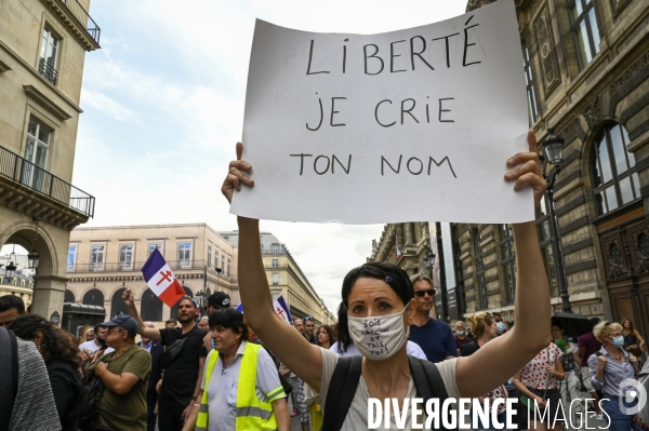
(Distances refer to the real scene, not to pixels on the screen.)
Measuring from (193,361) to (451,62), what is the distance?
15.6ft

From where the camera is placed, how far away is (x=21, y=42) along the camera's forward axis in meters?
17.0

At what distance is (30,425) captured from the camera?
2.04m

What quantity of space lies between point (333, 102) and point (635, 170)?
12030 mm

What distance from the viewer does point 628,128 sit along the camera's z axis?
1142 cm

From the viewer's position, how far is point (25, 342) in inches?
83.9

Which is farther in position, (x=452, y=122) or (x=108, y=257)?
(x=108, y=257)

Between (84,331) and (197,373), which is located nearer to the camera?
(197,373)

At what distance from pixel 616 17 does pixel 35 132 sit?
20664mm

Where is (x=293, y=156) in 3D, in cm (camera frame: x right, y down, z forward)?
(-15, -28, 213)

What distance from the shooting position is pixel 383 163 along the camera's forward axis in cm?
212

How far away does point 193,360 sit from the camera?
5.54 meters

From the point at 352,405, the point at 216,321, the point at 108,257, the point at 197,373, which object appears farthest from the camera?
the point at 108,257

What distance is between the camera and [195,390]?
5.07m

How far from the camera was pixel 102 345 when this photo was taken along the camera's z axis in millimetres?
6918

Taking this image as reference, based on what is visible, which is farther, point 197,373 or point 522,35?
point 522,35

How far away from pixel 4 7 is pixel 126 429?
59.5ft

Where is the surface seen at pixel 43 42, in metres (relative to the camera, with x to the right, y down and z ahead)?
(-11.70, -7.22, 18.73)

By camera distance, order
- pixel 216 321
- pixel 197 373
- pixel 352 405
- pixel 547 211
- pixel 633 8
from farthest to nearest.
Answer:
1. pixel 547 211
2. pixel 633 8
3. pixel 197 373
4. pixel 216 321
5. pixel 352 405

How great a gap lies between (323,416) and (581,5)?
54.3 feet

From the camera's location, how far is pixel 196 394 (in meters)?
4.68

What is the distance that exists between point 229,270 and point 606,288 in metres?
68.2

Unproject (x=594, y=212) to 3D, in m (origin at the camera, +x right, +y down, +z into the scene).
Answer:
(8.16, -0.10, 13.58)
